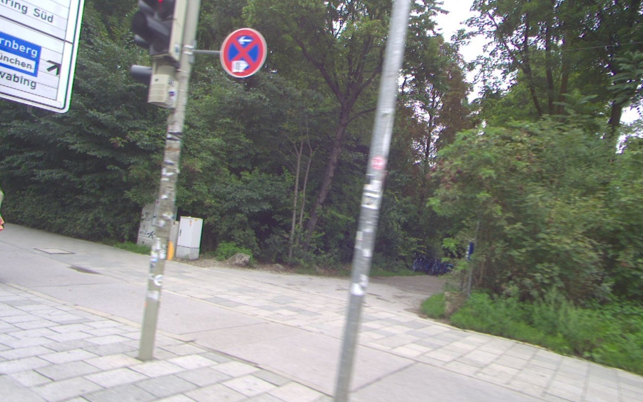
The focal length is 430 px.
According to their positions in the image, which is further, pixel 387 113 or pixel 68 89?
pixel 68 89

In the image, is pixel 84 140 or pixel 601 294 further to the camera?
pixel 84 140

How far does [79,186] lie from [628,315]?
14731 mm

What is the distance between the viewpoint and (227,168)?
45.5 feet

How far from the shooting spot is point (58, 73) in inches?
319

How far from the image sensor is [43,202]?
15.7 metres

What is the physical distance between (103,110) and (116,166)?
2608mm

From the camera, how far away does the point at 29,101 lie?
7814 millimetres

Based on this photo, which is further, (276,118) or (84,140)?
(276,118)

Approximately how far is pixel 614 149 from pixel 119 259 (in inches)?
479

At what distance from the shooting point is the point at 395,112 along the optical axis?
2971mm

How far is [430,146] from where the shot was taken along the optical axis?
1320 inches

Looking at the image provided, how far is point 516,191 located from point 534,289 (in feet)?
6.07

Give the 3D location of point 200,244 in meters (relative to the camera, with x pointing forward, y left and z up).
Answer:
(12.69, 3.50, -1.25)

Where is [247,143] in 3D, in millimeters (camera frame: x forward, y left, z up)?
(14379, 2388, 1807)

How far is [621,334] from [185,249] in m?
10.8

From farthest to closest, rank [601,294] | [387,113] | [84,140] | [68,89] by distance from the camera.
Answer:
[84,140]
[68,89]
[601,294]
[387,113]

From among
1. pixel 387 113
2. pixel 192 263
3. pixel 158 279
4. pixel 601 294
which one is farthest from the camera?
pixel 192 263

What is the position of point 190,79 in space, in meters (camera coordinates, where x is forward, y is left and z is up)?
(3.98, 1.16, 1.04)

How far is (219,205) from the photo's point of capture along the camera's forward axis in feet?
44.6

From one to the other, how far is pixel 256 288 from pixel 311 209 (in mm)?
10549

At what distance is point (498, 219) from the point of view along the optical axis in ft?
28.1

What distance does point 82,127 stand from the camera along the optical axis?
14230 millimetres
